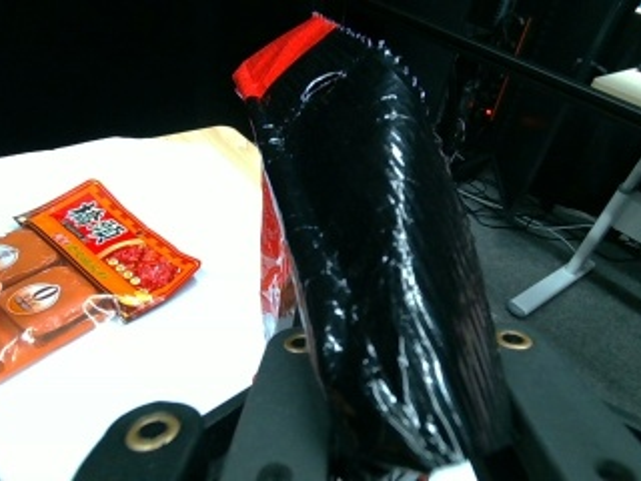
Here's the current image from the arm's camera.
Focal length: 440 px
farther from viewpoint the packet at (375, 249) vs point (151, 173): point (151, 173)
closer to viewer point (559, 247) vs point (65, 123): point (65, 123)
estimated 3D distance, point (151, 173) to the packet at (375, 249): 55.3 centimetres
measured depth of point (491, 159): 202.2 centimetres
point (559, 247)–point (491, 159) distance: 53.5 centimetres
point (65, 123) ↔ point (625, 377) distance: 168.3 centimetres
